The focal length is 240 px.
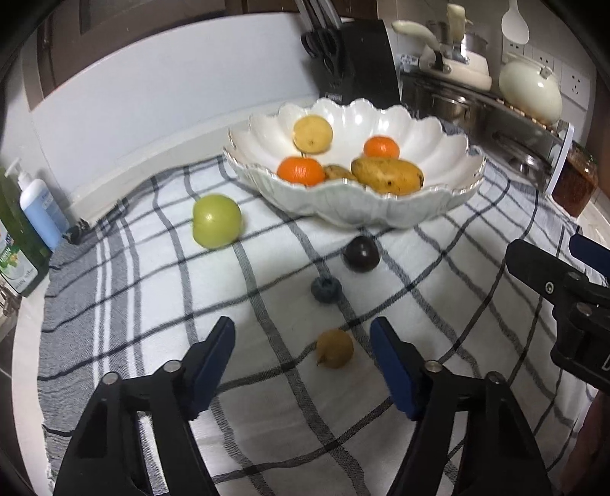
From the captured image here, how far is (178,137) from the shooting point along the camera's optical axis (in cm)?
31.9

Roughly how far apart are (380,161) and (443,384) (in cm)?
20.5

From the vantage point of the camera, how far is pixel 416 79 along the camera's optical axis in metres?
0.357

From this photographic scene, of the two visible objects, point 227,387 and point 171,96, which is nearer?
point 227,387

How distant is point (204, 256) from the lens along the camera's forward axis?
7.99 inches

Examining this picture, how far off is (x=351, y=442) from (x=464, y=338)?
0.106 meters

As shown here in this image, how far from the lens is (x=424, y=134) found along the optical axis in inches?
10.61

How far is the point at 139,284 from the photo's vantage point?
0.186 metres

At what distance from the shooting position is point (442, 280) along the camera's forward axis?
0.554ft

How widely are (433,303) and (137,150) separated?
0.458 meters

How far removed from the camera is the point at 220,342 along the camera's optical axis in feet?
0.293

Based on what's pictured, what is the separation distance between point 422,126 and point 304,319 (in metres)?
0.314

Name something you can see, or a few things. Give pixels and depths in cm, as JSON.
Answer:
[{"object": "small brown fruit", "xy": [334, 348], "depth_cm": 12.6}, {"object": "checked cloth", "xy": [153, 305], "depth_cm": 17.0}]

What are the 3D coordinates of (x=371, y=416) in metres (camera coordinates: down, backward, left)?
(0.092, -0.111, -0.041)

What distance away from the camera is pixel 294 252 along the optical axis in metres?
0.199

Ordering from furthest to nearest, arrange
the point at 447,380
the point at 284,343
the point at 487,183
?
the point at 487,183 → the point at 284,343 → the point at 447,380

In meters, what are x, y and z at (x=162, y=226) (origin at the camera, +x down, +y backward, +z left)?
(-0.038, -0.239, 0.165)

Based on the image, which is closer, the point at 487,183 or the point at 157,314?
the point at 157,314
